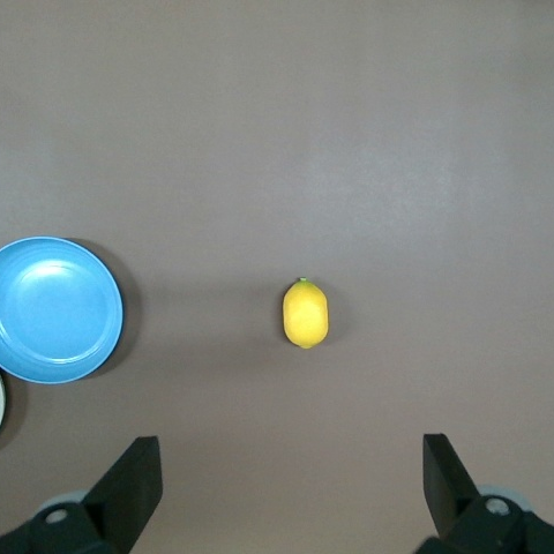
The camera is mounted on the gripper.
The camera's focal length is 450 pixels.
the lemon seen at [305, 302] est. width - 2.2 in
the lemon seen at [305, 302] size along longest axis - 3.5 in
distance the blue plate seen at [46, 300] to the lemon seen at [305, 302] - 14.1 in
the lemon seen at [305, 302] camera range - 22.4 in
